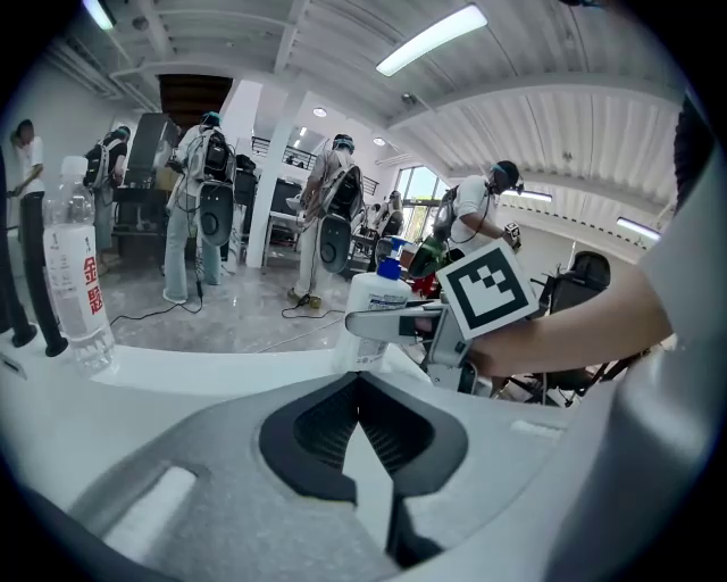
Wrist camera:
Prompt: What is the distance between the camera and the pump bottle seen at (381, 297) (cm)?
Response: Somewhere near 20.6 cm.

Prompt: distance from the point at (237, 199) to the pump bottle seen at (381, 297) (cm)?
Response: 264.9 cm or so.

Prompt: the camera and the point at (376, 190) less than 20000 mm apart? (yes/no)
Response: Yes.

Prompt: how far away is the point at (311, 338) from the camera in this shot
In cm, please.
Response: The point at (311, 338) sits about 118.3 cm away.

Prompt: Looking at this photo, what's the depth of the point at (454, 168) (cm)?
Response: 303.8 cm or so.

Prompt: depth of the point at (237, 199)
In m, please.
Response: Looks like 1.901 m.

